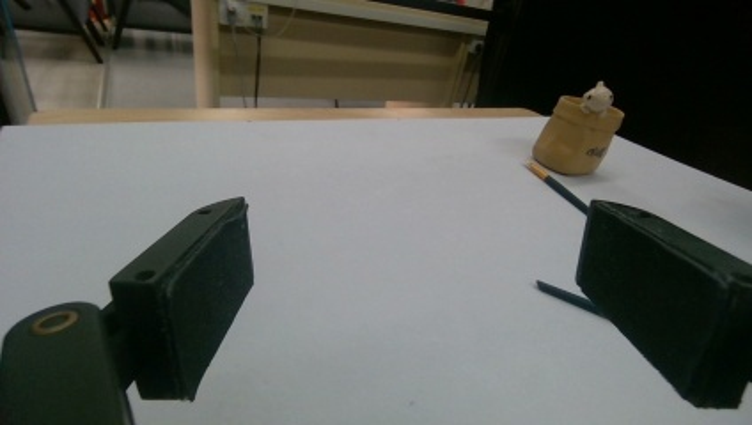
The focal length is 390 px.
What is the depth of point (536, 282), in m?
0.264
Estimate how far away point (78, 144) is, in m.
0.316
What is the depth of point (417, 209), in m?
0.322
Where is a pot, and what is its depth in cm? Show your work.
Pixel: (579, 135)
Endpoints: (552, 113), (610, 142)
Span in the image = √((610 − 552)² + (142 − 113)²) = 65 px
Real span ≈ 7.3 cm
Distance = focal length × real span / span in the image = 390 × 7.3 / 65 = 43.8 cm
